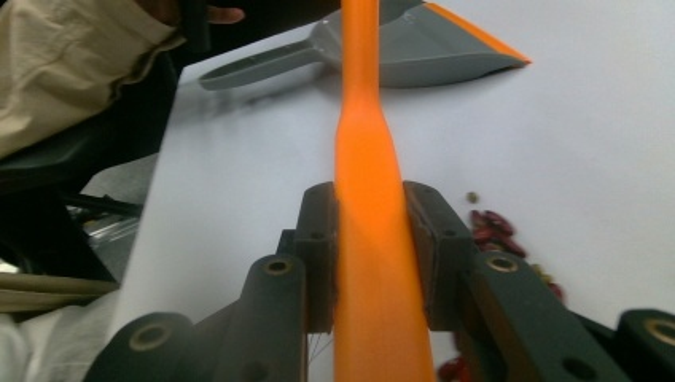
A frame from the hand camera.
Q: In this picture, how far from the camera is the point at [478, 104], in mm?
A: Roughly 237 millimeters.
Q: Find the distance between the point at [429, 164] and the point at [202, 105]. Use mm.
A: Looks like 252 millimeters.
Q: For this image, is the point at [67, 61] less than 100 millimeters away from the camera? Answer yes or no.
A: No.
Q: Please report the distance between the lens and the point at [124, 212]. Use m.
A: Roughly 1.380 meters.
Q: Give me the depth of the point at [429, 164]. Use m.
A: It's about 0.207 meters away.
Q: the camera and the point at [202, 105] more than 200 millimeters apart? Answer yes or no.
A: Yes.
